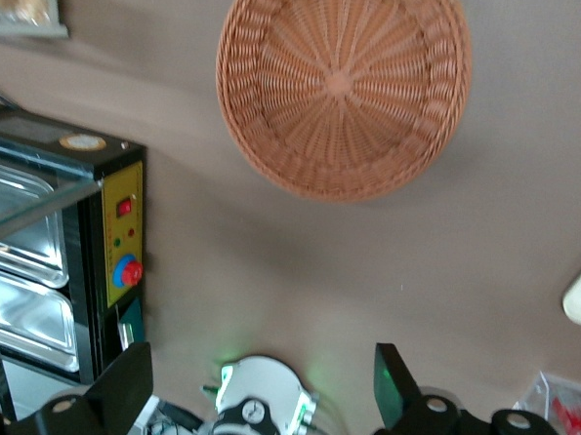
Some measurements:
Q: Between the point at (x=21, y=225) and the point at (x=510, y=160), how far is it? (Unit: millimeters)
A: 570
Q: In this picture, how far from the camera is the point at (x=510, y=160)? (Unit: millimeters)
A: 476
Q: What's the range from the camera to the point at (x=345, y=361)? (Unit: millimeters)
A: 682
